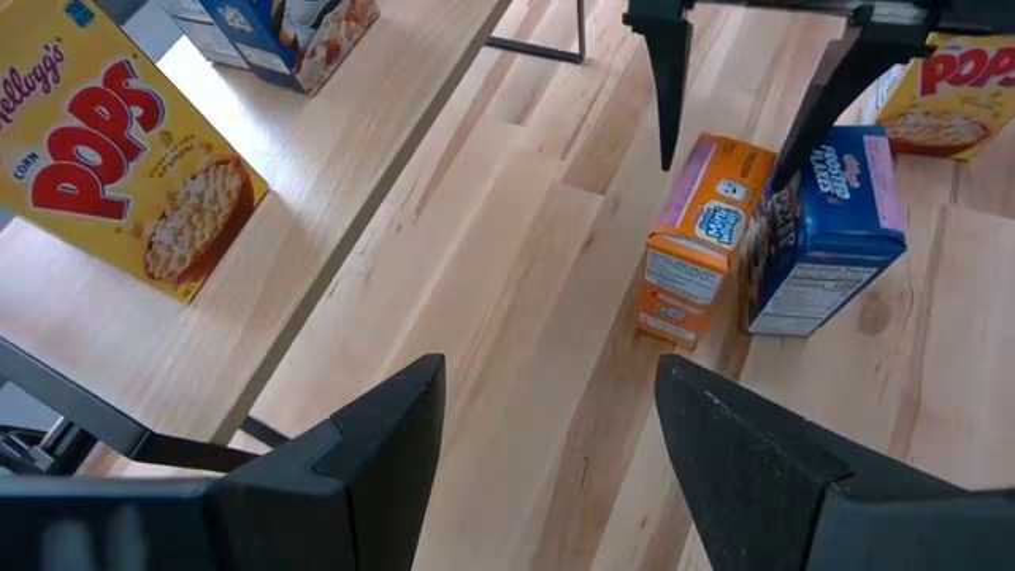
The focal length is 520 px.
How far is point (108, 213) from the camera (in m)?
0.20
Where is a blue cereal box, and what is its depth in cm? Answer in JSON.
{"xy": [830, 232], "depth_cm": 23.1}
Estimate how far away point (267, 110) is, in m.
0.29
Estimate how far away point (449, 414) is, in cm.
35.0
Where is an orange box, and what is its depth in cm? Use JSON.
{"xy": [700, 230], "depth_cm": 23.9}
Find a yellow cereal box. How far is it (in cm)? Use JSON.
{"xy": [124, 175], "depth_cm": 19.7}
